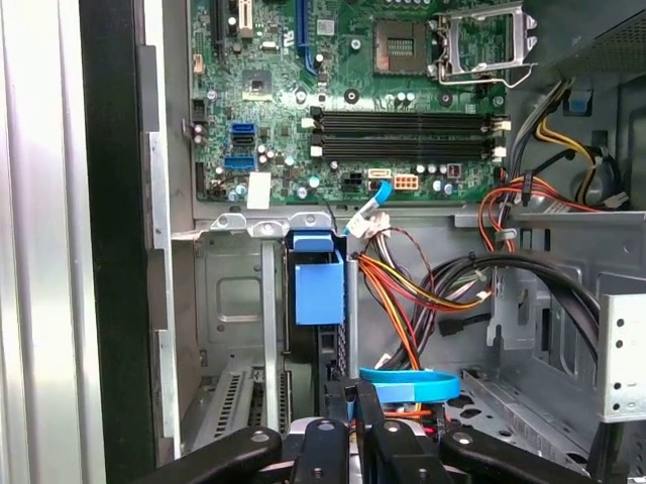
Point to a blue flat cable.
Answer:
(408, 385)

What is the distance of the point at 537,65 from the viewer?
28.8 centimetres

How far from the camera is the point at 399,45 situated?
303mm

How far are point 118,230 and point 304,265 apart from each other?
0.072 metres

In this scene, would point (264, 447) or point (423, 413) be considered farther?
point (423, 413)

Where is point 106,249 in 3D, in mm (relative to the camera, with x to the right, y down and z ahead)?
(-79, 1, 145)

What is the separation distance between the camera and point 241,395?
0.268 metres

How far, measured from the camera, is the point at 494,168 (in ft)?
1.037

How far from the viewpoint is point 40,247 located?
0.306 m

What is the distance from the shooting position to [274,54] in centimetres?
29.5

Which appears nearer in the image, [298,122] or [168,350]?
[168,350]

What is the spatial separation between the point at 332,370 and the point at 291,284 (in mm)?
44

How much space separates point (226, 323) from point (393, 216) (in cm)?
15.9

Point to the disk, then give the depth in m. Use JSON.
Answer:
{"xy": [320, 293], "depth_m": 0.170}

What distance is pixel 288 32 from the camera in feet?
0.968

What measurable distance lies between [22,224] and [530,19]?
40.9 centimetres

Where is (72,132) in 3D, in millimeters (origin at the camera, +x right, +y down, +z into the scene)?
(-192, -88, 302)

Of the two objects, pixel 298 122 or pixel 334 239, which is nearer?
pixel 334 239

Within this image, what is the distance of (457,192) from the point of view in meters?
0.318

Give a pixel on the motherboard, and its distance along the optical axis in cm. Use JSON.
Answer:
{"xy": [343, 90], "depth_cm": 30.2}
